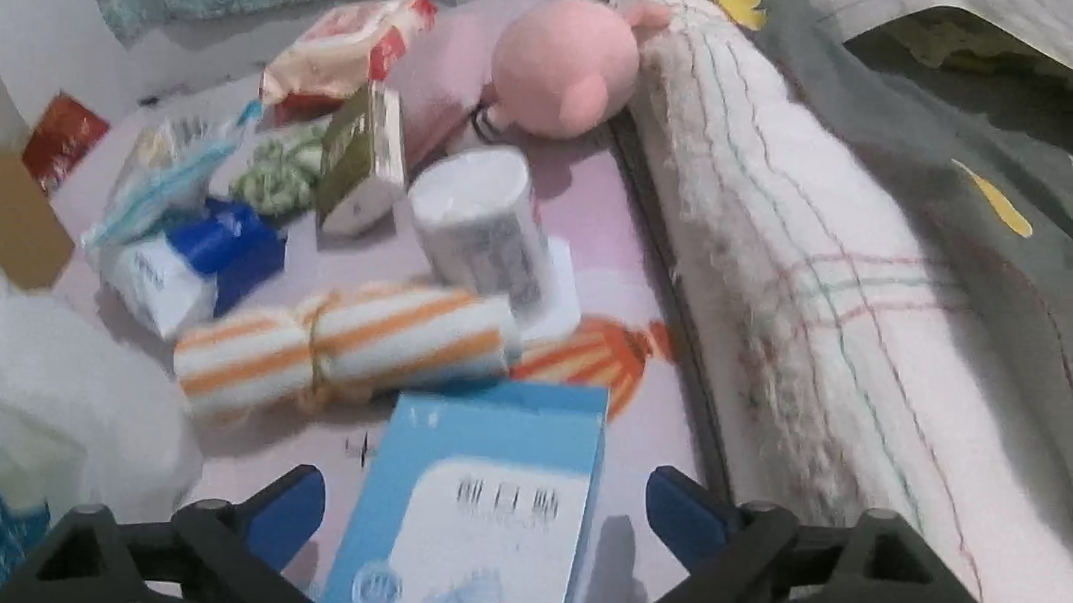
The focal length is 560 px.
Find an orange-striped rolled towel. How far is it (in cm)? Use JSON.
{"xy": [340, 351], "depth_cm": 19.4}
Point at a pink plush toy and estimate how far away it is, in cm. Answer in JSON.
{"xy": [566, 72], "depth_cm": 25.7}
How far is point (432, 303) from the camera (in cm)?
19.8
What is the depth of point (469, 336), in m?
0.197
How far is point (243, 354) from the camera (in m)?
0.192
